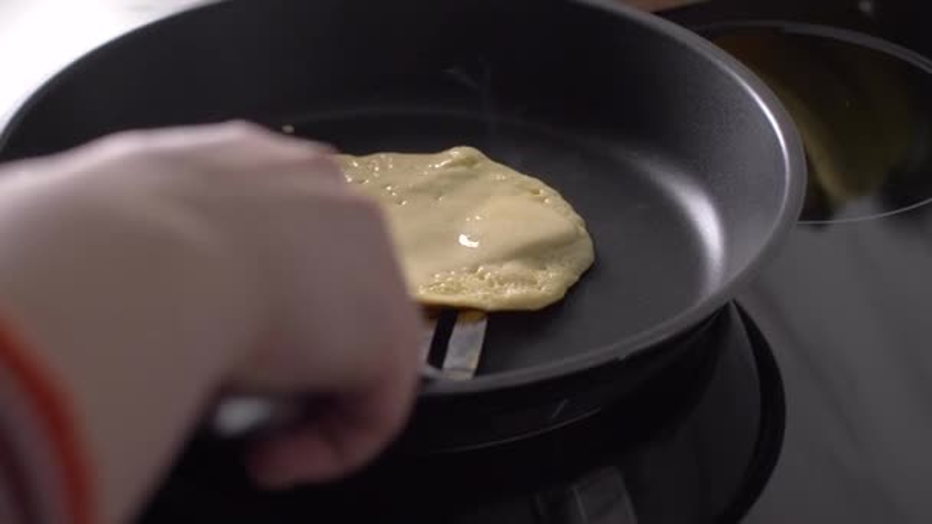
point (x=701, y=403) or point (x=399, y=94) nearer camera ... point (x=701, y=403)
the pancake or point (x=288, y=360) nearer camera ... point (x=288, y=360)
point (x=454, y=227) distance from lens (cm) ... 64
point (x=288, y=360) / point (x=454, y=227) distance (cm) ... 21
dist point (x=399, y=94) to the pancake at pixel (x=475, y=230) (cm) ... 11
